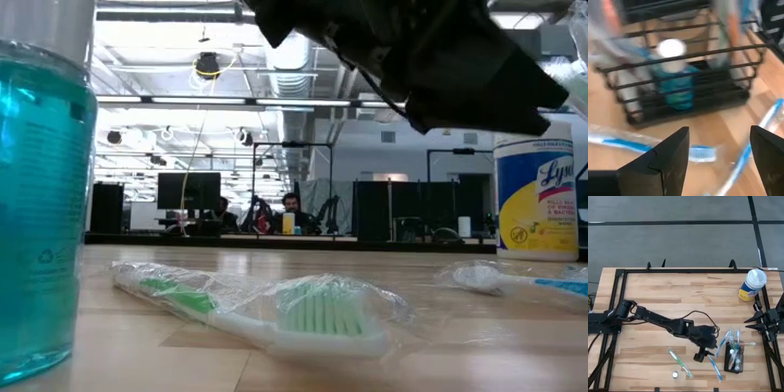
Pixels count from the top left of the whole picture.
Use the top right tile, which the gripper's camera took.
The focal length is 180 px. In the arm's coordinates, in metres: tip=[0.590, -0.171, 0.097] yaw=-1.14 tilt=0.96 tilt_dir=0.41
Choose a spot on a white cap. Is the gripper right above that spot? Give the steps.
White cap: at (673, 71)
Spot straight below the gripper: (713, 170)
Offset right in the picture ≈ -0.038 m
Offset up in the picture ≈ 0.064 m
Picture right, in the arm's axes = (cos(yaw), sin(yaw)) = (cos(-1.14), sin(-1.14)) = (0.418, -0.909)
Picture up, in the arm's axes = (-sin(yaw), cos(yaw)) = (0.909, 0.418)
Move = offset right × picture right + offset up × picture up = -0.038 × (0.418, -0.909) + 0.064 × (0.909, 0.418) = (0.042, 0.061) m
Target = tip + move = (0.590, -0.171) + (0.042, 0.061) = (0.632, -0.110) m
Distance to move = √(0.042² + 0.061²) = 0.074 m
Lined up (within 0.02 m)? 0.074 ≥ 0.02, so no
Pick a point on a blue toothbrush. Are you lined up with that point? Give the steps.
Blue toothbrush: at (628, 143)
Spot straight below the gripper: (713, 170)
Offset right in the picture ≈ -0.097 m
Offset up in the picture ≈ 0.028 m
Picture right, in the arm's axes = (cos(yaw), sin(yaw)) = (cos(-1.14), sin(-1.14)) = (0.418, -0.909)
Picture up, in the arm's axes = (-sin(yaw), cos(yaw)) = (0.909, 0.418)
Move = offset right × picture right + offset up × picture up = -0.097 × (0.418, -0.909) + 0.028 × (0.909, 0.418) = (-0.015, 0.100) m
Target = tip + move = (0.590, -0.171) + (-0.015, 0.100) = (0.575, -0.071) m
Distance to move = √((-0.015)² + 0.100²) = 0.101 m
Lined up (within 0.02 m)? 0.101 ≥ 0.02, so no
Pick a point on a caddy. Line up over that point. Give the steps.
Caddy: at (693, 98)
Spot straight below the gripper: (713, 170)
Offset right in the picture ≈ -0.024 m
Offset up in the picture ≈ 0.078 m
Picture right, in the arm's axes = (cos(yaw), sin(yaw)) = (cos(-1.14), sin(-1.14)) = (0.418, -0.909)
Picture up, in the arm's axes = (-sin(yaw), cos(yaw)) = (0.909, 0.418)
Move = offset right × picture right + offset up × picture up = -0.024 × (0.418, -0.909) + 0.078 × (0.909, 0.418) = (0.061, 0.054) m
Target = tip + move = (0.590, -0.171) + (0.061, 0.054) = (0.651, -0.117) m
Distance to move = √(0.061² + 0.054²) = 0.081 m
Lined up to begin with (within 0.02 m)? 0.081 ≥ 0.02, so no
